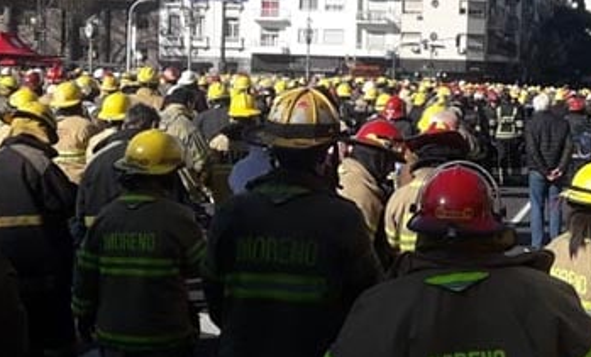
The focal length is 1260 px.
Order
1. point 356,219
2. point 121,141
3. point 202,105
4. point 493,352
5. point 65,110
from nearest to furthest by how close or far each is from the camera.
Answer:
point 493,352 < point 356,219 < point 121,141 < point 65,110 < point 202,105

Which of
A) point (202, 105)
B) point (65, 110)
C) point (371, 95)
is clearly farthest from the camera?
point (371, 95)

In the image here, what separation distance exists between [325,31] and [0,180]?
69.9 m

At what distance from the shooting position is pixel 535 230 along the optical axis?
14.4m

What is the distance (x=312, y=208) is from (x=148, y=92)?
11.4 m

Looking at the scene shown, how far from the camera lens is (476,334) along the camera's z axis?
10.7ft

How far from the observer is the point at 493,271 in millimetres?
3327

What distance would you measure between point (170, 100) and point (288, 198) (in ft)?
29.2

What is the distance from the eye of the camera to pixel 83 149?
430 inches

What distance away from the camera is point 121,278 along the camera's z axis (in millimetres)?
6060

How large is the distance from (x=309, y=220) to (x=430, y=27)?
73268mm

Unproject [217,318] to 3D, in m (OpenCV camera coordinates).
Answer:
(-0.30, 0.56, 5.10)

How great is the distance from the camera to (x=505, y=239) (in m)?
3.42

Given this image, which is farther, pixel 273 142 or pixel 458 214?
pixel 273 142

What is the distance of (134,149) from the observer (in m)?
6.12

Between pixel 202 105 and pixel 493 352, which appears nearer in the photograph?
pixel 493 352

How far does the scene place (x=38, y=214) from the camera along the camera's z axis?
770cm

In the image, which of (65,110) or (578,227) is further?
(65,110)

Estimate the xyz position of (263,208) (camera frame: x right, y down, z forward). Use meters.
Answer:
(-0.12, 0.11, 4.81)

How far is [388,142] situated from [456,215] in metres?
6.20

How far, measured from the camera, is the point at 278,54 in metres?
77.6

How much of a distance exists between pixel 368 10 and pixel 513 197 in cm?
5641

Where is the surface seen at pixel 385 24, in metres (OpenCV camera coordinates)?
(5.44, -9.38, 76.57)
